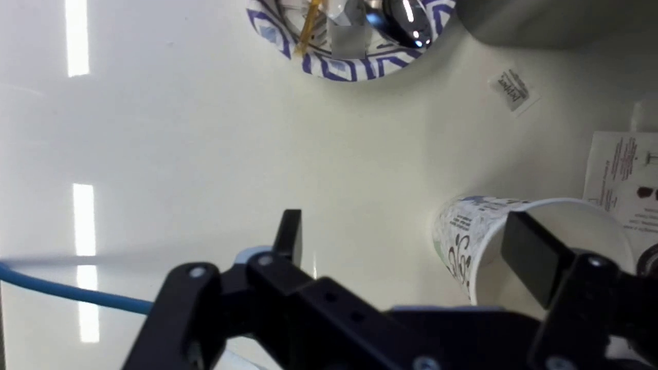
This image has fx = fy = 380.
I'd like the distance from the camera to pixel (x=268, y=54).
Options: 288mm | 193mm | 428mm
Answer: 288mm
What's the camera's distance to pixel (x=280, y=276)?
Options: 108mm | 166mm
Answer: 108mm
How much is the distance from pixel (x=51, y=317) to pixel (x=268, y=54)?
Options: 267mm | 150mm
Answer: 267mm
